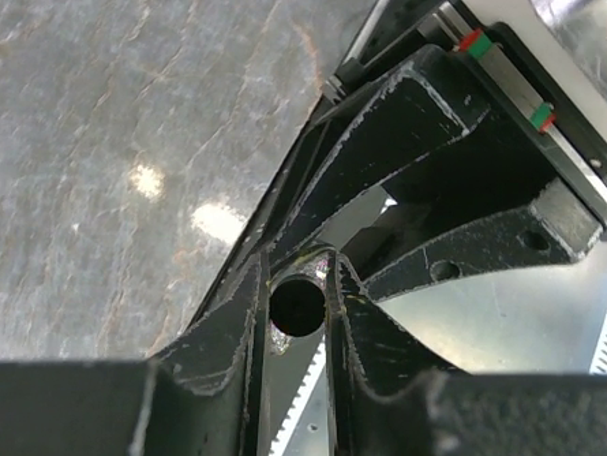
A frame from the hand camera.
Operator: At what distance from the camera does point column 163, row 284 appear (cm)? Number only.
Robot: 46.7
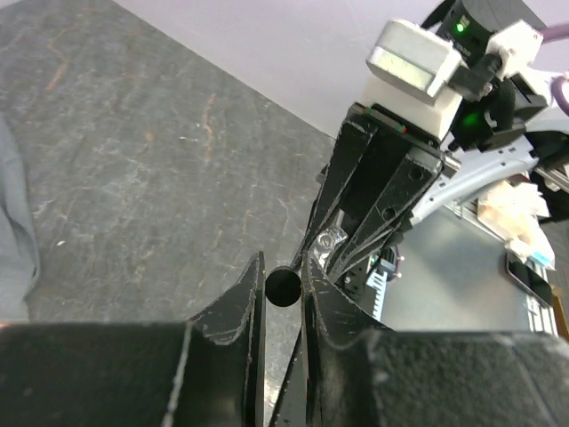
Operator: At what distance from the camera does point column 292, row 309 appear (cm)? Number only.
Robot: 54.7
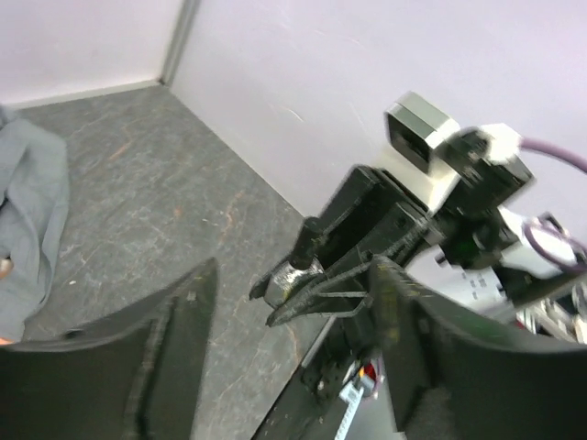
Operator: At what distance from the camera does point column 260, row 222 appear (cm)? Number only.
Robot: 81.3
